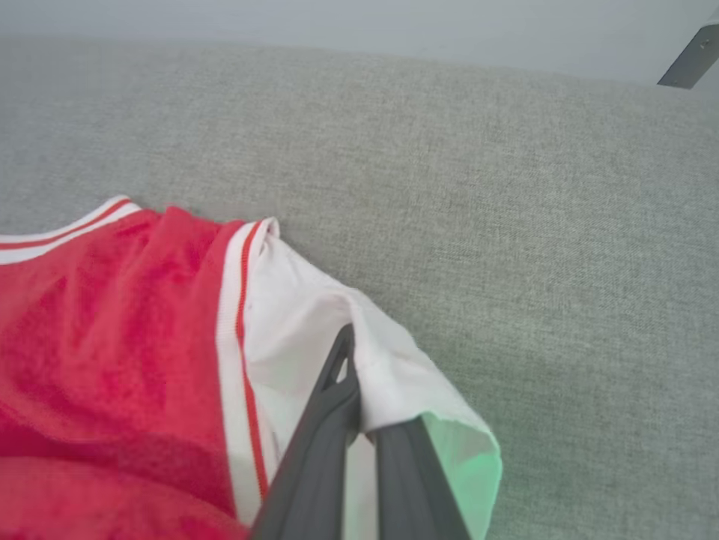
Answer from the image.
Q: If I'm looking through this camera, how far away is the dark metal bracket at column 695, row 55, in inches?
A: 16.0 inches
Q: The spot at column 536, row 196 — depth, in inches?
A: 7.0 inches
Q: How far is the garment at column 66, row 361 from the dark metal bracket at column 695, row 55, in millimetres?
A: 631 millimetres
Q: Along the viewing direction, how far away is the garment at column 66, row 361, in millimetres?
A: 144 millimetres
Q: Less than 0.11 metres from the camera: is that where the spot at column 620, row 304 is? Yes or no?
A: no
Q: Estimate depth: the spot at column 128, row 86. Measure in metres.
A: 0.218 metres
